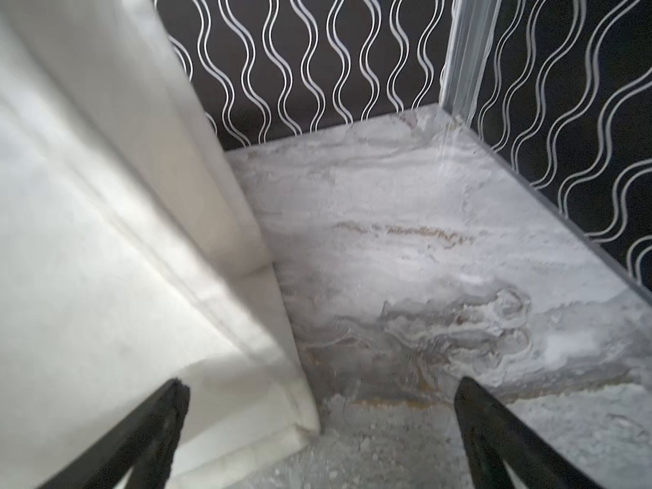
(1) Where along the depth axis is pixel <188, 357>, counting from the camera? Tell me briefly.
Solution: 0.100 meters or so.
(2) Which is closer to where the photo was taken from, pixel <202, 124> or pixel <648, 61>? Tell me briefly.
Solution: Looks like pixel <202, 124>.
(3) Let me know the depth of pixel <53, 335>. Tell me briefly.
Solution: Maybe 0.077 meters.
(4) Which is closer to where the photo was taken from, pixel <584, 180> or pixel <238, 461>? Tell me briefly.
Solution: Pixel <238, 461> is the nearer one.
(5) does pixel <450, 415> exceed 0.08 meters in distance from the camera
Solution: yep
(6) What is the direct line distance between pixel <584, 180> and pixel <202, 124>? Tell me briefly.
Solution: Looks like 0.345 meters.
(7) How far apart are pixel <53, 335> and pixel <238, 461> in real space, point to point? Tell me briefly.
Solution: Looks like 0.125 meters.
